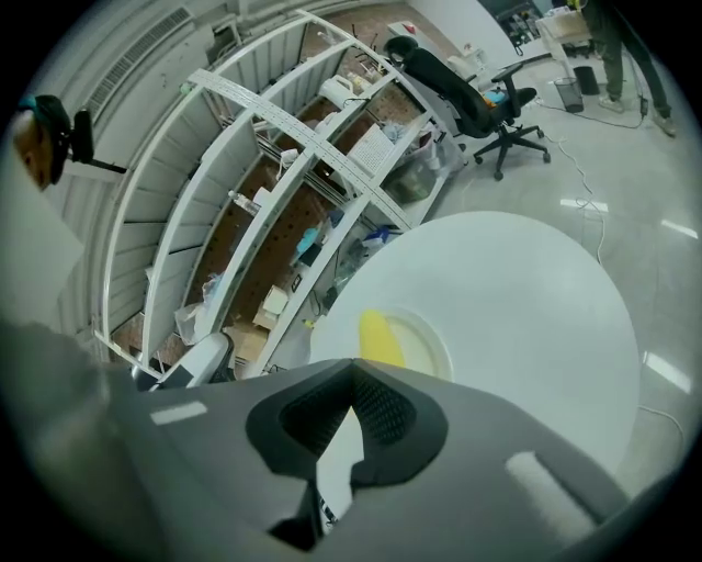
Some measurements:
**Quick check: how far is the corn located at column 377, row 336 from point column 333, row 246 (mm)? Format: JSON**
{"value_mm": 821}

**Quick check: how far is point column 303, row 194 from point column 263, row 147 (mm)? Format: JSON**
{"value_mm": 531}

**Quick check: how far is point column 478, row 366 from point column 355, row 262 (mm)? Format: JSON**
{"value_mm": 1270}

**Quick check: how far is point column 282, row 317 from point column 480, row 253 (mm)? Format: JSON**
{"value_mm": 1070}

**Estimate depth: point column 263, row 147. Measure in mm. Format: JSON**
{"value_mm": 1066}

**In terms of distance from the camera, by what margin does point column 303, row 194 exceed point column 480, row 253 (mm)? Format: JSON**
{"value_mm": 1186}

